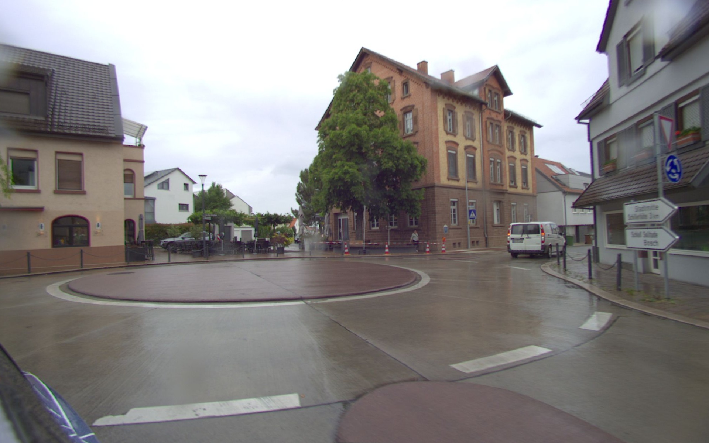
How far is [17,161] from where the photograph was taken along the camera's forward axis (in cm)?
2048

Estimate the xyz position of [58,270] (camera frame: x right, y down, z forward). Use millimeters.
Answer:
(-12573, 2107, 15923)

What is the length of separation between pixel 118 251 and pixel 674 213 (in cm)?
2267

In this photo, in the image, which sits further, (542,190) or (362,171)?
(542,190)

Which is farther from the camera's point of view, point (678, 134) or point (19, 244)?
point (19, 244)

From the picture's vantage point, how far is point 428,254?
2410 cm

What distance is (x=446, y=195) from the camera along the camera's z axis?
94.1 feet

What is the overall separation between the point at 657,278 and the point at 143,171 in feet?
88.3

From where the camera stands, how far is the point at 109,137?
19460 mm

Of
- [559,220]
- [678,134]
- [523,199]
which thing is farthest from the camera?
[559,220]

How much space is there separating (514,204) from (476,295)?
12119 mm

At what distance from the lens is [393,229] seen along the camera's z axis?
3083 centimetres

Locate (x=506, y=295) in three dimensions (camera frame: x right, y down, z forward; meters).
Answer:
(7.82, 3.65, 18.34)

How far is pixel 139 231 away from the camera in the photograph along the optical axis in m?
22.3

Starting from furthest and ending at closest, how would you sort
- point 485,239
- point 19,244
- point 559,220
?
point 559,220
point 485,239
point 19,244

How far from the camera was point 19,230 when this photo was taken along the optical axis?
1755 centimetres

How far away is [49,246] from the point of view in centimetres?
1817

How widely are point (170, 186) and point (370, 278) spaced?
4101cm

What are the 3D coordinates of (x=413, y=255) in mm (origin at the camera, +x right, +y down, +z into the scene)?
(4448, 2363, 25431)

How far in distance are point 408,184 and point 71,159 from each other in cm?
1948

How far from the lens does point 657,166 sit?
9835 mm

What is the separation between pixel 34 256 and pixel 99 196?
3.87 meters

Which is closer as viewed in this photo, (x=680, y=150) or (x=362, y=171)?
(x=680, y=150)
